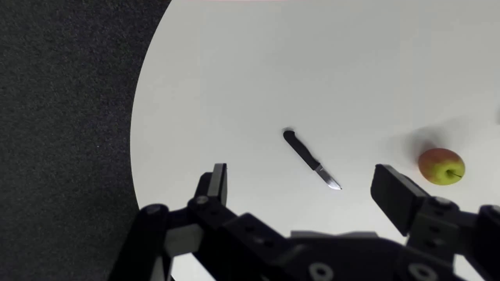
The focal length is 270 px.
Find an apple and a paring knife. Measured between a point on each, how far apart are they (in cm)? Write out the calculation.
Apple: at (441, 166), depth ≈ 46.9 cm
Paring knife: at (297, 145), depth ≈ 54.3 cm
Difference across the image ≈ 24.1 cm
Depth difference = 54.3 - 46.9 = 7.4 cm
Distance = √(difference across the image² + depth difference²) = √(24.1² + 7.4²) = 25.2 cm
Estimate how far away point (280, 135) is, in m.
0.548
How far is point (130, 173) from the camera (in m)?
1.461
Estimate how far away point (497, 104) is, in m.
0.484
